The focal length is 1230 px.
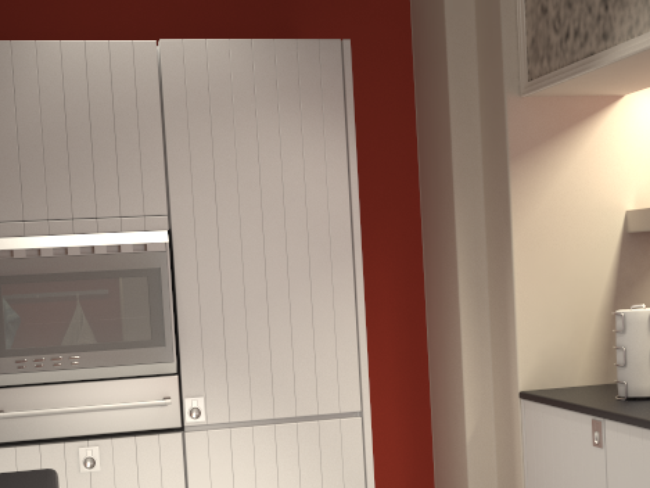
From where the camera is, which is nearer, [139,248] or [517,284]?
[139,248]

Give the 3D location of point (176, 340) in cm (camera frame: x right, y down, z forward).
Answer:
(-51, 33, 423)

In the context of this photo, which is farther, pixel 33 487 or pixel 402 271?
pixel 402 271

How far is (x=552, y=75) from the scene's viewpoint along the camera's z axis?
4.18 meters

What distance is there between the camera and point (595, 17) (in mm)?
3856

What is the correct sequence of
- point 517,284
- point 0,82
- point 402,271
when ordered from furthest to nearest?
point 402,271, point 517,284, point 0,82

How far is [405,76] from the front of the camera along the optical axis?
16.7ft

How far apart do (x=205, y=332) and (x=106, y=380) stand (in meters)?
0.36

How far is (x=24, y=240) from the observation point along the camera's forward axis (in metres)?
4.00

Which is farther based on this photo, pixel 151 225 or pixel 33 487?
pixel 151 225

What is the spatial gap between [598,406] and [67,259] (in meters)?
1.76

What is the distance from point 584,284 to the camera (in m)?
4.48

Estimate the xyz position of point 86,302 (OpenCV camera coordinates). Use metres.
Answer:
(-0.77, 0.19, 4.03)

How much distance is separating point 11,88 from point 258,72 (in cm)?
80

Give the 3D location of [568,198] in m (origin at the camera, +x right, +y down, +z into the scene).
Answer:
(0.89, -0.16, 4.47)

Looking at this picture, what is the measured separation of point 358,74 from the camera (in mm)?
5038

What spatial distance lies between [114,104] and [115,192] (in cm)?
28

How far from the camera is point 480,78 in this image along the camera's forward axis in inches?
184

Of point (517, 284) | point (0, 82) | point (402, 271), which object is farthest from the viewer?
point (402, 271)

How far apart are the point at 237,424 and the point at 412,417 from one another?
1.08m

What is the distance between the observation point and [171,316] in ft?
13.4

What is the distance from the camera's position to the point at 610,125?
4516 mm

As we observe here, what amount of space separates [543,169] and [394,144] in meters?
0.80
